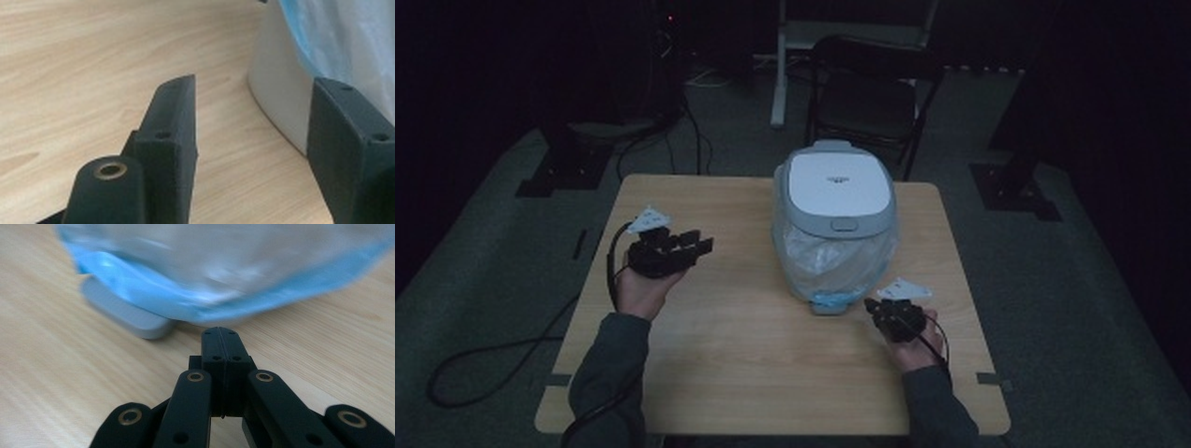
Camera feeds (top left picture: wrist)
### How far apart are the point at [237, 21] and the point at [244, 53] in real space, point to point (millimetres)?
approximately 54 millimetres

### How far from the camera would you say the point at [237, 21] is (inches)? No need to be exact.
approximately 17 inches

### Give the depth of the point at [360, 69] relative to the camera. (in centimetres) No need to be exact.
approximately 21 centimetres

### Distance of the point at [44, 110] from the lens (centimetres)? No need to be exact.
approximately 30 centimetres

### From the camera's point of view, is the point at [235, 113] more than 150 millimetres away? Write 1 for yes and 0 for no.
1

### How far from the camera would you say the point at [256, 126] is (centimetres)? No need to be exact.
approximately 33 centimetres

